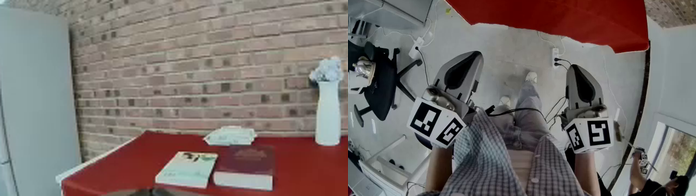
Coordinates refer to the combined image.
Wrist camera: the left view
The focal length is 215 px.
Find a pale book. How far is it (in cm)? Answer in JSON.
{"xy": [187, 169], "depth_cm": 63.5}
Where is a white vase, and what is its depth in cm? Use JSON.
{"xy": [327, 102], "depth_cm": 65.8}
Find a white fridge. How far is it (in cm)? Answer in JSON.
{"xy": [31, 109], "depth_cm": 111.1}
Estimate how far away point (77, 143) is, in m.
1.39
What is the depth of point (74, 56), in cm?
145.2
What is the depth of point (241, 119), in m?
0.93
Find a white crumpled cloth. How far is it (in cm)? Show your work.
Location: (231, 136)
Opposite edges: (207, 135), (255, 135)
Span in the image = 255 − 207 = 48 px
Physical span ≈ 19.4 cm
Distance = focal length × physical span / span in the image = 215 × 19.4 / 48 = 86.9 cm
